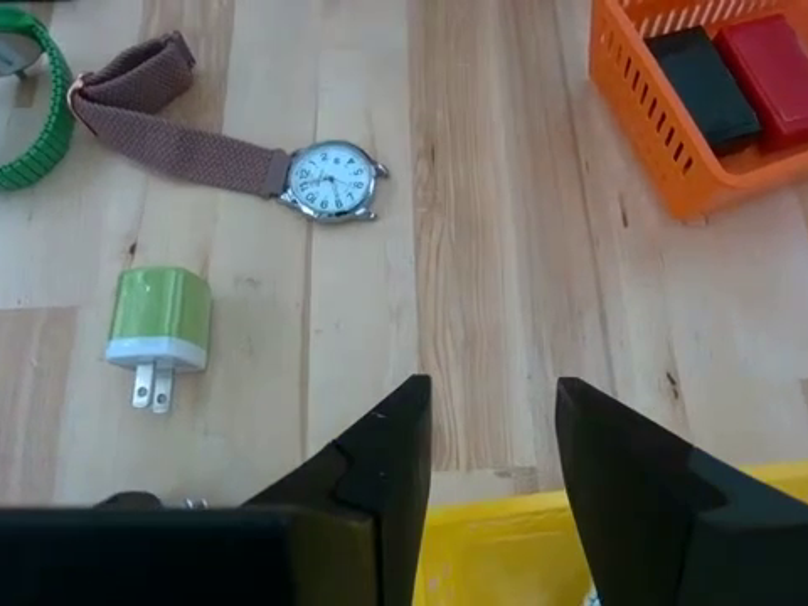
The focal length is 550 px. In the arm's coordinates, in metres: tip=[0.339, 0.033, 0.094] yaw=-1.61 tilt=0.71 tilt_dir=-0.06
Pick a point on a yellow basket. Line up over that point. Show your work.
Yellow basket: pixel (500, 549)
Going straight down, the gripper lands at: (466, 452)
Offset right in the picture ~ 0.012 m
Offset up in the picture ~ -0.035 m
Picture right, in the arm's axes = (cos(yaw), sin(yaw)) = (cos(-1.61), sin(-1.61)) = (-0.039, -0.999)
Picture up, in the arm's axes = (-sin(yaw), cos(yaw)) = (0.999, -0.039)
Move = offset right * picture right + offset up * picture up = 0.012 * (-0.039, -0.999) + (-0.035) * (0.999, -0.039) = (-0.035, -0.011) m
Goal = tip + move = (0.339, 0.033) + (-0.035, -0.011) = (0.304, 0.022) m
Distance to move = sqrt((-0.035)**2 + (-0.011)**2) = 0.037 m
Already lined up (within 0.02 m)? 0.037 >= 0.02, so no
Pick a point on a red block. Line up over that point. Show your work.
Red block: pixel (788, 91)
Going straight down, the gripper lands at: (466, 452)
Offset right in the picture ~ 0.144 m
Offset up in the picture ~ 0.154 m
Picture right, in the arm's axes = (cos(yaw), sin(yaw)) = (cos(-1.61), sin(-1.61)) = (-0.039, -0.999)
Picture up, in the arm's axes = (-sin(yaw), cos(yaw)) = (0.999, -0.039)
Move = offset right * picture right + offset up * picture up = 0.144 * (-0.039, -0.999) + 0.154 * (0.999, -0.039) = (0.148, -0.150) m
Goal = tip + move = (0.339, 0.033) + (0.148, -0.150) = (0.487, -0.117) m
Distance to move = sqrt(0.148**2 + (-0.150)**2) = 0.211 m
Already lined up (within 0.02 m)? 0.211 >= 0.02, so no
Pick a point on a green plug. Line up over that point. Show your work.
Green plug: pixel (160, 325)
Going straight down, the gripper lands at: (466, 452)
Offset right in the picture ~ -0.111 m
Offset up in the picture ~ 0.040 m
Picture right, in the arm's axes = (cos(yaw), sin(yaw)) = (cos(-1.61), sin(-1.61)) = (-0.039, -0.999)
Picture up, in the arm's axes = (-sin(yaw), cos(yaw)) = (0.999, -0.039)
Move = offset right * picture right + offset up * picture up = -0.111 * (-0.039, -0.999) + 0.040 * (0.999, -0.039) = (0.044, 0.109) m
Goal = tip + move = (0.339, 0.033) + (0.044, 0.109) = (0.383, 0.142) m
Distance to move = sqrt(0.044**2 + 0.109**2) = 0.118 m
Already lined up (within 0.02 m)? 0.118 >= 0.02, so no
